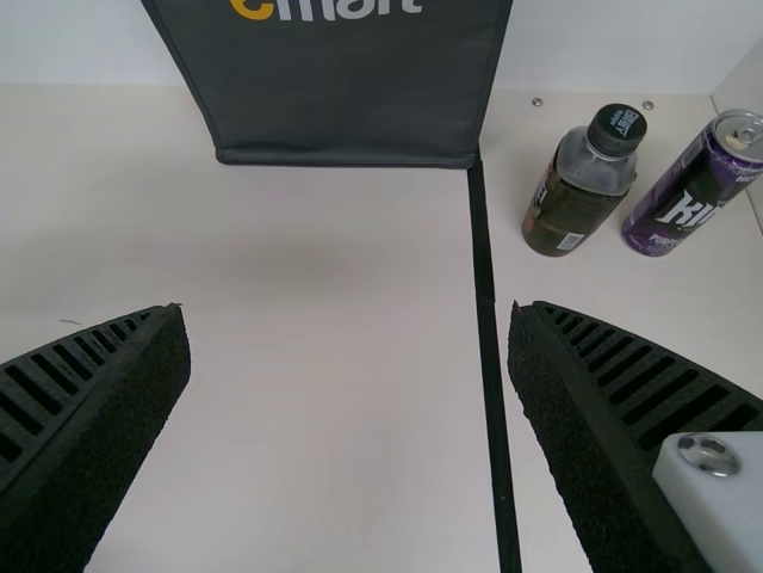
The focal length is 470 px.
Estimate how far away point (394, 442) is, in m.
0.415
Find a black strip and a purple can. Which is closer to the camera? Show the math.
Black strip: at (488, 324), depth: about 46.2 cm
Purple can: at (703, 179), depth: about 38.8 cm
Compare the depths: 38.8 < 46.2
Closer to the camera: purple can
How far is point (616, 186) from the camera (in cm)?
38.2
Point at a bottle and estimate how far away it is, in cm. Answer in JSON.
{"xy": [581, 184], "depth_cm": 38.7}
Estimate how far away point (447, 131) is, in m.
0.499
